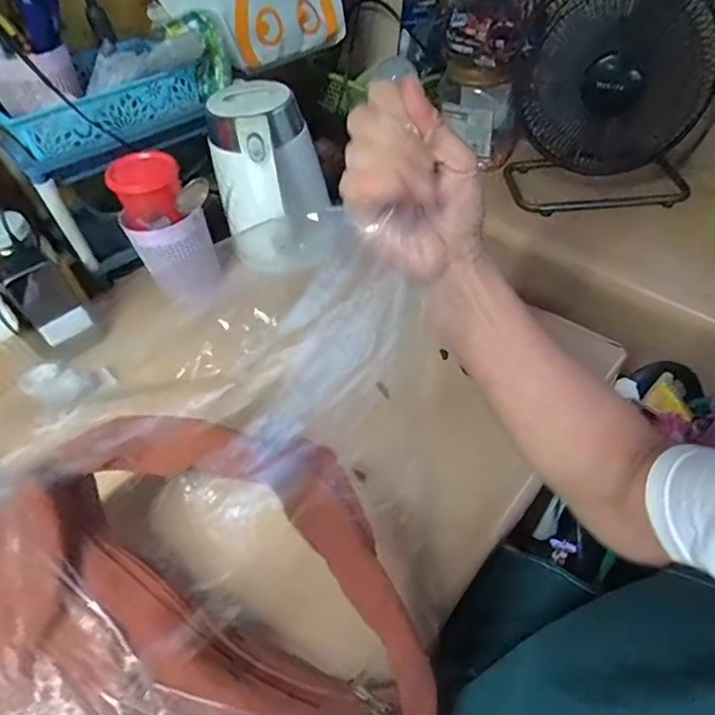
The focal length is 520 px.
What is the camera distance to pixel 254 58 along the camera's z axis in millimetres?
756

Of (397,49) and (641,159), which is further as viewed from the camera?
(397,49)

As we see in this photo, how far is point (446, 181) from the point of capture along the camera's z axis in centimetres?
29.6

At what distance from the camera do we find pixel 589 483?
1.202 ft

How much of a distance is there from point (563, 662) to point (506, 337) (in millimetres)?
193

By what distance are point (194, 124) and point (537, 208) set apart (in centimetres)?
52.0

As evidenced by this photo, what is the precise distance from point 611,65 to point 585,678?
0.771m

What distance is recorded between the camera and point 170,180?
0.646 meters

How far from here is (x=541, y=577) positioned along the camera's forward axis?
49.3cm

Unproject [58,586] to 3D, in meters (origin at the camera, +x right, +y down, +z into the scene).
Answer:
(-0.194, 0.150, 0.374)

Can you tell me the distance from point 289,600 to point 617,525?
274 millimetres

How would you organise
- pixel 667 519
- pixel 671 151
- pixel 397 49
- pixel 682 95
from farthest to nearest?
1. pixel 397 49
2. pixel 671 151
3. pixel 682 95
4. pixel 667 519

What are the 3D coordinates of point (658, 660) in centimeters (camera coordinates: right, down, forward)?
(14.4, 14.4, 23.8)

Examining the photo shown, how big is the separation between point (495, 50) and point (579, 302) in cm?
41.2

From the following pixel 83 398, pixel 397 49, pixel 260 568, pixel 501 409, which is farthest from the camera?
pixel 397 49

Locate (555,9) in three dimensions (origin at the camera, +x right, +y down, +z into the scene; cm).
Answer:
(33.1, -57.9, 81.1)

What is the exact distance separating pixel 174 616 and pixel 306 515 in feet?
0.516

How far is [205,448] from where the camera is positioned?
0.418m

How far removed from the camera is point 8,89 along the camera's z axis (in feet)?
2.166

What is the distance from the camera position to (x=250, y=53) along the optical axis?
2.465ft

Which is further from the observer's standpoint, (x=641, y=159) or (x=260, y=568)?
(x=641, y=159)

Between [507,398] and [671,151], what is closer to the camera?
[507,398]

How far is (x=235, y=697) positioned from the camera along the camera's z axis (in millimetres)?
373
